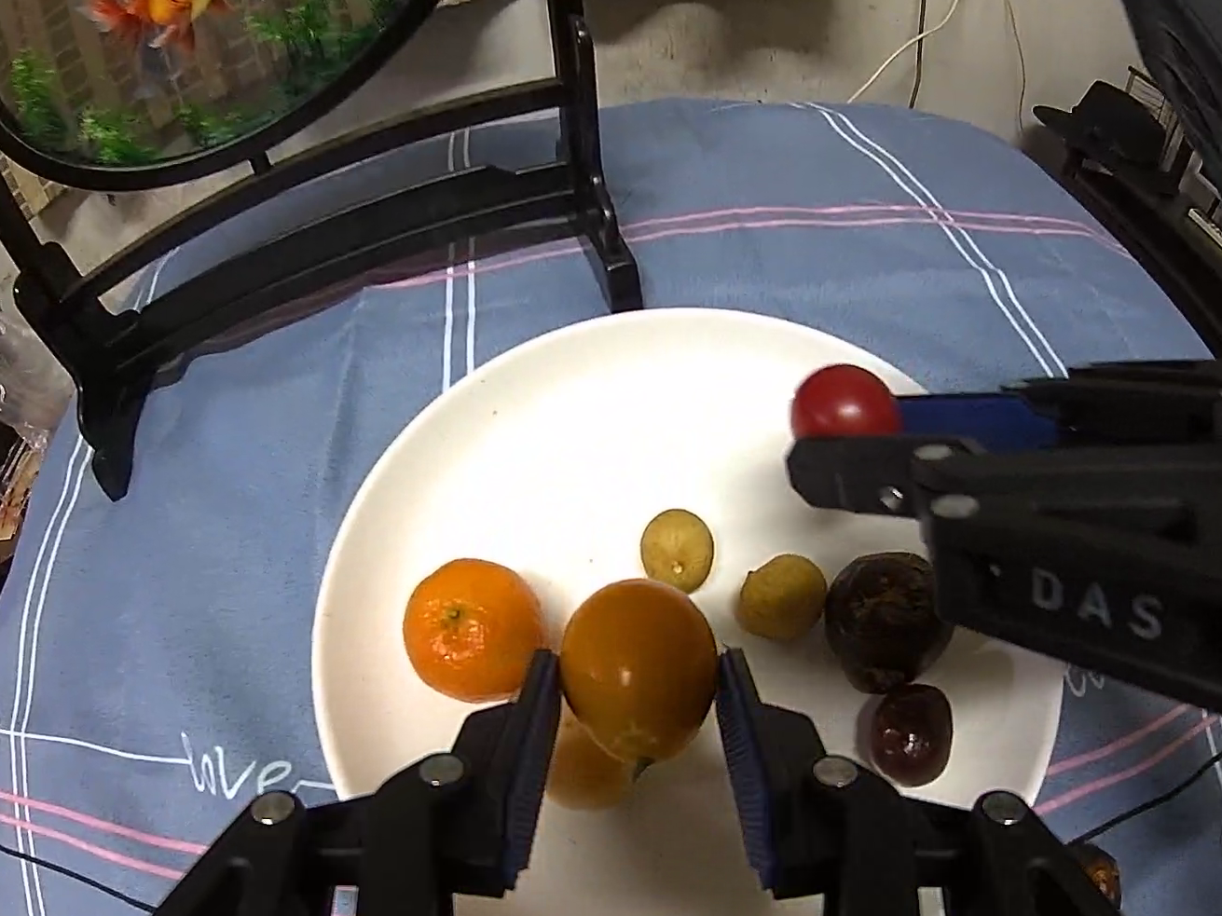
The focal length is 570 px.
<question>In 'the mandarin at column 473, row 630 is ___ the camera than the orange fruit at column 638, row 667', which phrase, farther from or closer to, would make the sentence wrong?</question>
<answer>closer to</answer>
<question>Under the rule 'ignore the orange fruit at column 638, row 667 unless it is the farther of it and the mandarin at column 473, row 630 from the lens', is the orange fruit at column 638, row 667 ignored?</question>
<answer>yes</answer>
